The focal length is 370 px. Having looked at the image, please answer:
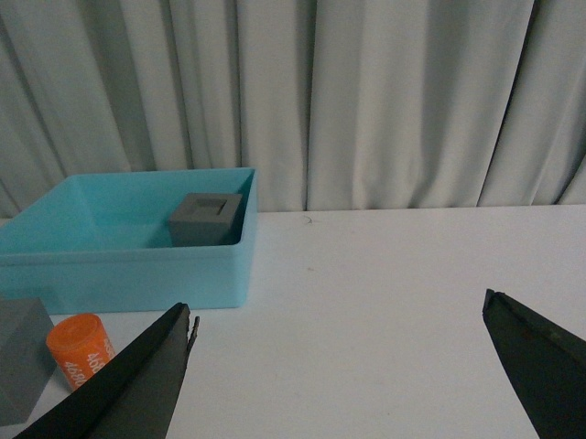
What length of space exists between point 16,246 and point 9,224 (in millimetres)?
31

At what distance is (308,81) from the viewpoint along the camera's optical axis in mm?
573

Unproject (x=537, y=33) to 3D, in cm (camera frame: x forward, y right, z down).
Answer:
(52.5, 35.5, -27.8)

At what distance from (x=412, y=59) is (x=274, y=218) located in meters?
0.349

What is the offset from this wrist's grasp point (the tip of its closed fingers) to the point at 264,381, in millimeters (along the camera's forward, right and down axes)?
(284, -39, 145)

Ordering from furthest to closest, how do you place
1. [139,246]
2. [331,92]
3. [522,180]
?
[522,180]
[139,246]
[331,92]

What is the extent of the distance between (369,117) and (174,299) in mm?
409

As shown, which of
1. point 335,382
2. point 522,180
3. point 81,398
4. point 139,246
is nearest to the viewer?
point 81,398

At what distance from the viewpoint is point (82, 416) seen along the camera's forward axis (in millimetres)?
62

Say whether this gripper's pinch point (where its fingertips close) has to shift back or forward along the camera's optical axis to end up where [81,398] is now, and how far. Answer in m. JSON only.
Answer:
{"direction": "back", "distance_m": 0.034}

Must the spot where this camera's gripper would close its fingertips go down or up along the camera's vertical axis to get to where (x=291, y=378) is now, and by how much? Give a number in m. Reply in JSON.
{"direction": "down", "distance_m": 0.142}

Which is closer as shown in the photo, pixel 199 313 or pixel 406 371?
pixel 406 371

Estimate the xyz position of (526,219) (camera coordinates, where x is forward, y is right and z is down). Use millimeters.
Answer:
(657, 422, -9)

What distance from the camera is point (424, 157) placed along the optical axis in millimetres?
656

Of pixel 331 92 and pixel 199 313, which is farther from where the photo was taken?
pixel 331 92

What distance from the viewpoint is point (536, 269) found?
1.759 ft

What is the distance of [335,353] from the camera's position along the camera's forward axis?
0.414m

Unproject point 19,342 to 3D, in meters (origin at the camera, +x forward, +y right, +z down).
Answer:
(0.350, -0.265, 0.115)

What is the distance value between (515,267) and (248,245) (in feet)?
1.302

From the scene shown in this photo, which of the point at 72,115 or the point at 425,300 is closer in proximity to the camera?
the point at 425,300

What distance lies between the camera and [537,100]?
1.882ft

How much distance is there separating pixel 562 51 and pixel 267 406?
0.630 m

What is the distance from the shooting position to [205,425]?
34.5 cm

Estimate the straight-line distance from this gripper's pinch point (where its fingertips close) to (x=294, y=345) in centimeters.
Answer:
34.7

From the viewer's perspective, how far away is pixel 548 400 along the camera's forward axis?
7.9 cm

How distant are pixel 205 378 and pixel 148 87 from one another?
0.425 metres

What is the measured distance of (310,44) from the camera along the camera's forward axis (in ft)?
1.791
